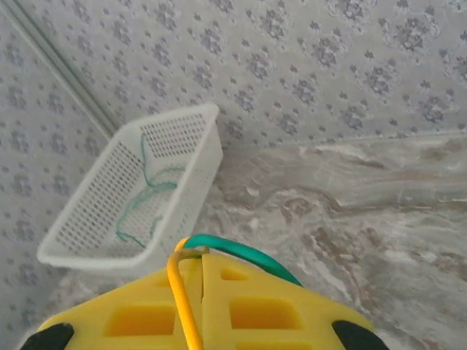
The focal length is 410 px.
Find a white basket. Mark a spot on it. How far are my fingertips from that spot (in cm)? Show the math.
Where the fingertips would meet: at (201, 277), depth ≈ 9.3 cm
White basket: at (180, 136), depth ≈ 85.1 cm
Forward = object depth − fingertip depth = 85.1 − 9.3 = 75.8 cm
Right of the fingertips ≈ -3.6 cm
Down from the fingertips ≈ -0.3 cm
Distance = √(forward² + right² + down²) = √(75.8² + (-3.6)² + (-0.3)²) = 75.9 cm
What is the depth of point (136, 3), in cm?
69.9
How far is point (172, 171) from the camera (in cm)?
85.9
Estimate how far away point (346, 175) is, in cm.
62.4
